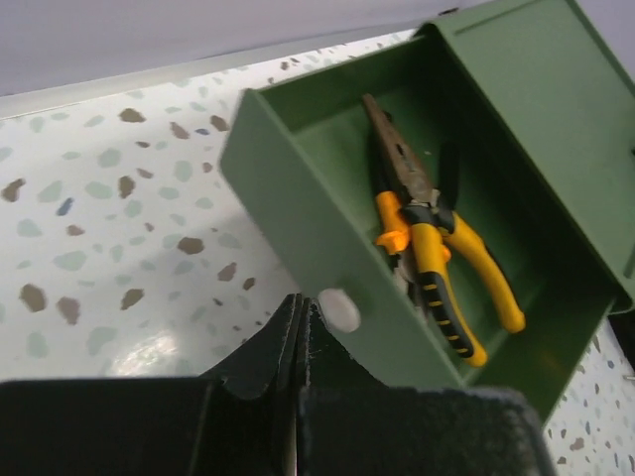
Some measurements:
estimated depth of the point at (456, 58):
199mm.
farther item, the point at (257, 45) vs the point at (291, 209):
The point at (257, 45).
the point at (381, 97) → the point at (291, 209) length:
134mm.
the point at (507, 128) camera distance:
203mm.
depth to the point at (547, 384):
189mm.
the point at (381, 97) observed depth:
259mm.
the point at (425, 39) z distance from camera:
214mm.
